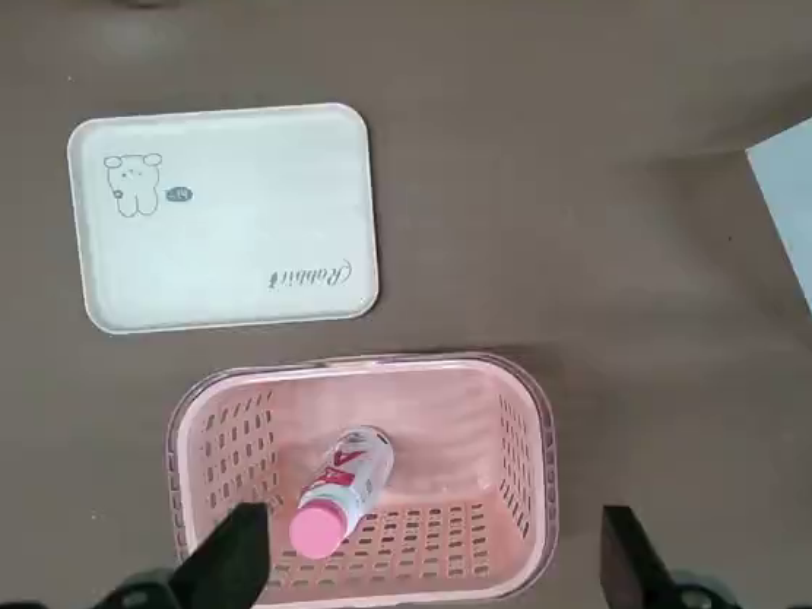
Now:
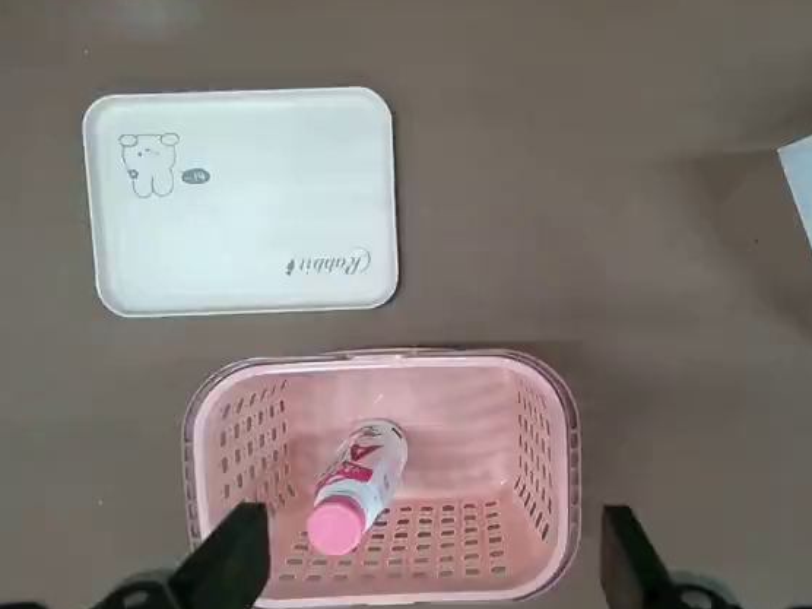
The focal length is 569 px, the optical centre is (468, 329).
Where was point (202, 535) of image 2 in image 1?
[189, 542]
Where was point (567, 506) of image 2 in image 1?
[544, 504]
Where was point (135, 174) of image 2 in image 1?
[119, 194]
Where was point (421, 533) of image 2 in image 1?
[407, 537]
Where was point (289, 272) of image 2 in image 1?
[272, 285]
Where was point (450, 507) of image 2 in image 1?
[437, 510]
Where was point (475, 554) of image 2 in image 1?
[459, 555]
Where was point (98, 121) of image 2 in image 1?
[83, 145]
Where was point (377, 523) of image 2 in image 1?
[364, 528]
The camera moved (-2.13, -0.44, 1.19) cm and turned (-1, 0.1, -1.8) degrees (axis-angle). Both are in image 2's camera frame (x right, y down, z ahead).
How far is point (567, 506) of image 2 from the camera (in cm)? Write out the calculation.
Same point in image 1: (544, 504)
Lens distortion: small
Without the rotation = (544, 504) rotated by (1, -0.1, 1.8) degrees = (537, 495)
Shift in x = 537 - 567 = -30 px
Pixels from centre = 537 - 468 = 69 px
Depth = (focal length * move right - pixels from centre * move ahead) / shift = (569 * (-2.13) - 69 * 1.19) / (-30) = (-1211.97 - 82.11) / (-30) = -1294.08 / (-30) = 43.1 cm
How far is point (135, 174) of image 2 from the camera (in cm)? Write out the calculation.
Same point in image 1: (119, 194)
Lens distortion: small
Without the rotation = (119, 194) rotated by (1, -0.1, 1.8) degrees = (121, 172)
Shift in x = 121 - 135 = -14 px
Pixels from centre = 121 - 468 = -347 px
Depth = (focal length * move right - pixels from centre * move ahead) / shift = (569 * (-2.13) - (-347) * 1.19) / (-14) = (-1211.97 - (-412.93)) / (-14) = -799.04 / (-14) = 57.1 cm
